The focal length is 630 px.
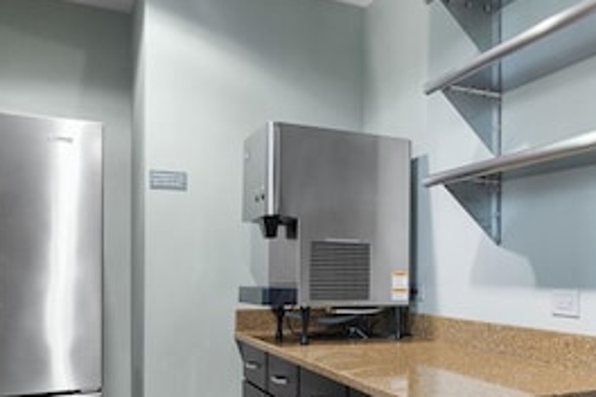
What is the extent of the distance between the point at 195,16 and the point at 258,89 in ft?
1.34

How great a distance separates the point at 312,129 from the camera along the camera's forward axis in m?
2.63

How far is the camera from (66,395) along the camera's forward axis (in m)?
2.78

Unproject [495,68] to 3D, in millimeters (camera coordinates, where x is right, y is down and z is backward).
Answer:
(654, -424, -2032)

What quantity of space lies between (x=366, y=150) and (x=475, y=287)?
772 millimetres

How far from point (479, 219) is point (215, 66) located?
5.04 ft

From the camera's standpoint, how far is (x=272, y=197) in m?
2.55

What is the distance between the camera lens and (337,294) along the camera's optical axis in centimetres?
255

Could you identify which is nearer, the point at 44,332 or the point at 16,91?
the point at 44,332

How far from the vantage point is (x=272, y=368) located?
96.4 inches

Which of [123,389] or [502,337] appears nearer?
[502,337]

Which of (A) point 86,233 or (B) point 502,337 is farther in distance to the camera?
(A) point 86,233

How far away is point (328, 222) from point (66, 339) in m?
1.17

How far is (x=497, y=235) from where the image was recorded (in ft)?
7.05

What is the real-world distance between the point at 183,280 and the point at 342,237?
2.67 feet

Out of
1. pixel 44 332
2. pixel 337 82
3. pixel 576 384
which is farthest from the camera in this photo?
pixel 337 82

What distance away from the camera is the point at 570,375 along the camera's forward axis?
1.59m

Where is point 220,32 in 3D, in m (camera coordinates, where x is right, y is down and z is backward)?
(-0.32, -0.76, -3.16)

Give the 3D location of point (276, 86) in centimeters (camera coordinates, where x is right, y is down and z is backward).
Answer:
(-7, -53, -324)

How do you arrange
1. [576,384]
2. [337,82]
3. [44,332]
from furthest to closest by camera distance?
1. [337,82]
2. [44,332]
3. [576,384]

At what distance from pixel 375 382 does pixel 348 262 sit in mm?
1051

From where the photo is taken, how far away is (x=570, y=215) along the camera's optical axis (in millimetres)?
1804

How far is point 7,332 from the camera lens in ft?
8.99
